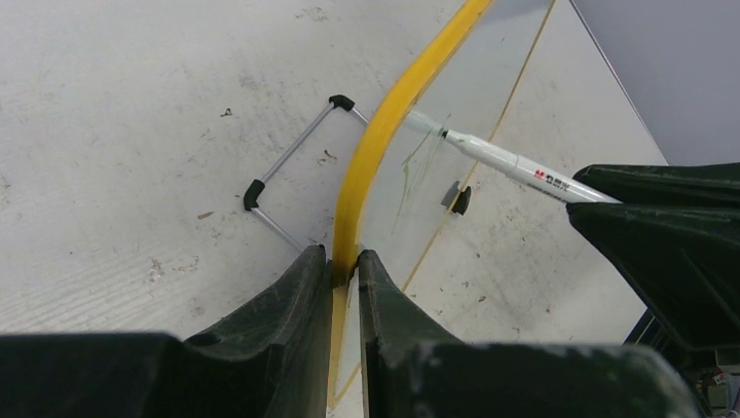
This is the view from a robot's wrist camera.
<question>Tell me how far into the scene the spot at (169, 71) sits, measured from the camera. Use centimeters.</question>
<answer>35.5 centimeters.</answer>
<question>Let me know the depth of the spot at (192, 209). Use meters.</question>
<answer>0.331 meters.</answer>
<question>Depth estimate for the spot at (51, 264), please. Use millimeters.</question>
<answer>275 millimeters.</answer>
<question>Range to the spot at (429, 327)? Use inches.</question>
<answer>3.3 inches.</answer>
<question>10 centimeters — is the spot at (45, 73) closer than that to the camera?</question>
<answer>No.</answer>
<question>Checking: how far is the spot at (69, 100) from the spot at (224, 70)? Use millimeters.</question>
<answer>122 millimeters.</answer>
